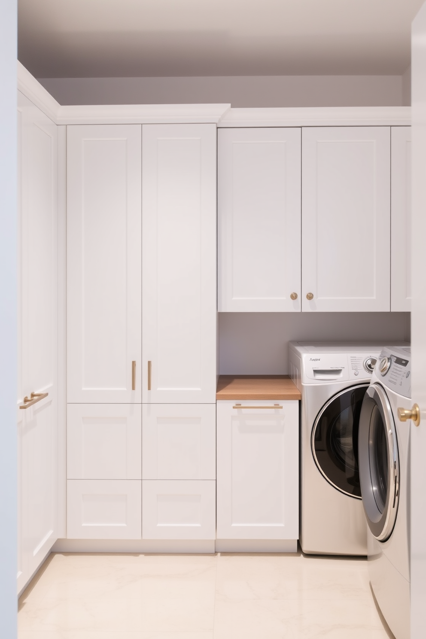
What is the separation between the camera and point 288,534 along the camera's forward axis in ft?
7.94

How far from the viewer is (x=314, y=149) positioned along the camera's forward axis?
249 centimetres

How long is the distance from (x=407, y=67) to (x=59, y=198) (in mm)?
2131

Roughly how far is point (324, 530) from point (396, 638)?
0.62m

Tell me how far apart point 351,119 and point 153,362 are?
5.32ft

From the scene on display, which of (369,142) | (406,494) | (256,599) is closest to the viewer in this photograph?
(406,494)

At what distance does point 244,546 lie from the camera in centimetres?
248

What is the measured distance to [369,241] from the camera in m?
2.51

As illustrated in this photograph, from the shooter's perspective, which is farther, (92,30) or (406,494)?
(92,30)

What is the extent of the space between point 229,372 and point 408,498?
58.3 inches

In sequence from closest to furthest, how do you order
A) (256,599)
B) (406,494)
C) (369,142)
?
(406,494) < (256,599) < (369,142)

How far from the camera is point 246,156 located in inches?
98.3

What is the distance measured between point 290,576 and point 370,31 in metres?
2.70

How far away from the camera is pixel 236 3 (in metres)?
2.13

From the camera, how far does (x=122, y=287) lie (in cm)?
243

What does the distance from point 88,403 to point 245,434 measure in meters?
0.82

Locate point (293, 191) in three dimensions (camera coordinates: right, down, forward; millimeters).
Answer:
(425, -673, 2502)

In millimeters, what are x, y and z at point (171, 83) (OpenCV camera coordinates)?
(-255, -1440, 2904)

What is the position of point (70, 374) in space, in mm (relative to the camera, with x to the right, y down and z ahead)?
(-729, 280, 2441)

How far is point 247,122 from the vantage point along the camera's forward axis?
248 cm

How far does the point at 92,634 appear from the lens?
6.10 feet

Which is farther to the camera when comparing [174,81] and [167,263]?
[174,81]

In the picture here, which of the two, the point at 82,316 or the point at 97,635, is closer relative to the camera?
the point at 97,635
